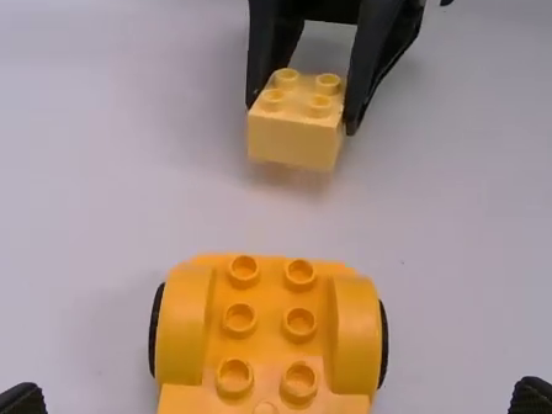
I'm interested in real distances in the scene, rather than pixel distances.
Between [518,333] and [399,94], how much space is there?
13.8 cm

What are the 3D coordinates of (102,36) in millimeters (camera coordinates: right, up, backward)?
(-95, 93, -267)

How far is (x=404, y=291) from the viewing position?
0.544 ft

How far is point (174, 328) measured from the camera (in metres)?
0.117

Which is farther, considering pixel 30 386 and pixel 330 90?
pixel 330 90

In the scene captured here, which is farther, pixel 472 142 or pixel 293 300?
pixel 472 142

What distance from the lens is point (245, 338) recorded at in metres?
0.126

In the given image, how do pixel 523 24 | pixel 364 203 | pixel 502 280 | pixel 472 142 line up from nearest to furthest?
pixel 502 280
pixel 364 203
pixel 472 142
pixel 523 24

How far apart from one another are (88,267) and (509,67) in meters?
0.252

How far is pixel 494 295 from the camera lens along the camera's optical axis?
0.552ft

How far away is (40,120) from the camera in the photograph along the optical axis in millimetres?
214

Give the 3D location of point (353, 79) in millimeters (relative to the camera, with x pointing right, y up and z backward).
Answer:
(28, 46, -176)

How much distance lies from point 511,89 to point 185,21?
0.617ft

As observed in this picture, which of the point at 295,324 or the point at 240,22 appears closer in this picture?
the point at 295,324

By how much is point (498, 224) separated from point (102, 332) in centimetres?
15.3

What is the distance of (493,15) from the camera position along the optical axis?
326 millimetres

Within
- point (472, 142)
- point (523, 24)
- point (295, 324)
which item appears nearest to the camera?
point (295, 324)

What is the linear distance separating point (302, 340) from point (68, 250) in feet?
0.301

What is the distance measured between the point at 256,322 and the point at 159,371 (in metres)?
0.028

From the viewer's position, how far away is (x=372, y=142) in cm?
22.1

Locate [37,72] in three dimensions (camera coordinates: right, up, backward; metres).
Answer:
(-0.117, 0.066, -0.239)

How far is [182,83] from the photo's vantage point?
0.795 ft

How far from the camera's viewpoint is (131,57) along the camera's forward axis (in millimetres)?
255
